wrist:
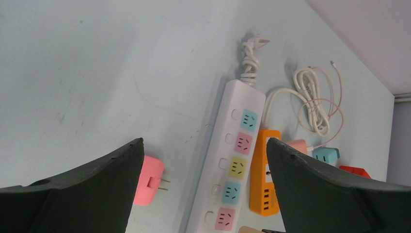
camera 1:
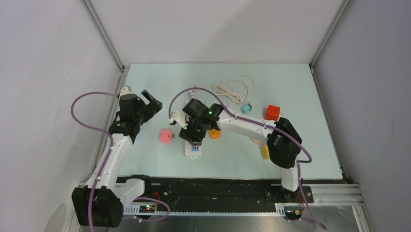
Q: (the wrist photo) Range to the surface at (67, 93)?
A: 25.9 centimetres
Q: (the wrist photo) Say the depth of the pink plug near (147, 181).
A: 28.9 centimetres
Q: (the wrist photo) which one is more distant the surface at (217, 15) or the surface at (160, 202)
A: The surface at (217, 15)
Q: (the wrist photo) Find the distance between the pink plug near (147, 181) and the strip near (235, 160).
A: 14.3 centimetres
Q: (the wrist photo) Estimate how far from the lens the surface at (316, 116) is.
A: 49.6 centimetres
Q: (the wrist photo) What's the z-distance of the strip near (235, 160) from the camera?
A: 34.8 centimetres
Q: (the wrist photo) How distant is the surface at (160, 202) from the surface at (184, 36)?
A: 26.4 centimetres
